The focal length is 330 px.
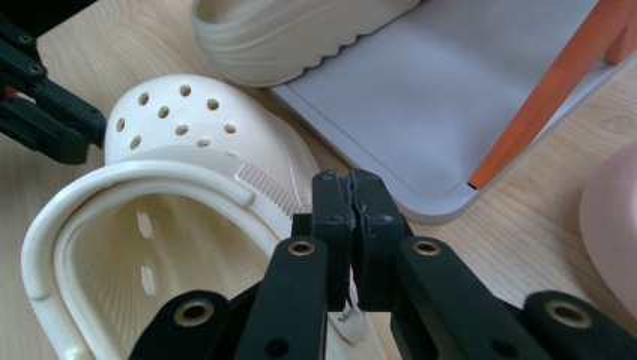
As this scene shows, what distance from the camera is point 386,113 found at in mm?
202

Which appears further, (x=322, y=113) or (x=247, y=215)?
(x=322, y=113)

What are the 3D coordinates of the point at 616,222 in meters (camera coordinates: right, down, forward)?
(0.112, 0.016, 0.121)

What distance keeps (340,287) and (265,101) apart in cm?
19.5

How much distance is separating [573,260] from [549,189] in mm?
36

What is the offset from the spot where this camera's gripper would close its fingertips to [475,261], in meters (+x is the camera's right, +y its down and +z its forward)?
(0.067, 0.033, 0.045)

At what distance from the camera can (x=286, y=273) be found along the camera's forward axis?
63 mm

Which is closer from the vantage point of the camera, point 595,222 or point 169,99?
point 595,222

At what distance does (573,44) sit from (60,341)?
22.2cm

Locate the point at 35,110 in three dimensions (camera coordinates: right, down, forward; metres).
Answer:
(-0.146, -0.036, 0.167)

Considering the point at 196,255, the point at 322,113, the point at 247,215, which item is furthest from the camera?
the point at 322,113

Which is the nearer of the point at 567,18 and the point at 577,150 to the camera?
the point at 577,150

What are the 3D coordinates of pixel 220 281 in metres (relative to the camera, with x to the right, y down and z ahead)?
(-0.055, 0.058, 0.185)

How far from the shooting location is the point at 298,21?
0.205 metres

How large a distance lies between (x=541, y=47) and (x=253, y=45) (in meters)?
0.178

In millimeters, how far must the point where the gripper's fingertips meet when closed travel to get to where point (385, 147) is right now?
86

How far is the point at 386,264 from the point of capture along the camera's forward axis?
0.078 meters

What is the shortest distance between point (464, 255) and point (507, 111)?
0.085 metres

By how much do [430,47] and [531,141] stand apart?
9.7cm

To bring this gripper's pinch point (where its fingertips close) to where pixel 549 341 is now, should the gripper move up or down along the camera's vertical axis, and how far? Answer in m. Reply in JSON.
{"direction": "down", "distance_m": 0.019}

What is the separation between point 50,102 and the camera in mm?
178

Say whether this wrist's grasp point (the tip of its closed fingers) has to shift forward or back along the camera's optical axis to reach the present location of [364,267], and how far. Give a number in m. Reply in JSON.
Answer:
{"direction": "back", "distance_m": 0.034}

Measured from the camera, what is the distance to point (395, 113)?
0.656 ft

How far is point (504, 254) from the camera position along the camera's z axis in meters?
0.156

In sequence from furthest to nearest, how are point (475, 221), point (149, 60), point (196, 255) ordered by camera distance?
point (149, 60), point (196, 255), point (475, 221)

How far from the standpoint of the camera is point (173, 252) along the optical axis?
0.635ft

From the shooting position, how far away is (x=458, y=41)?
0.712 feet
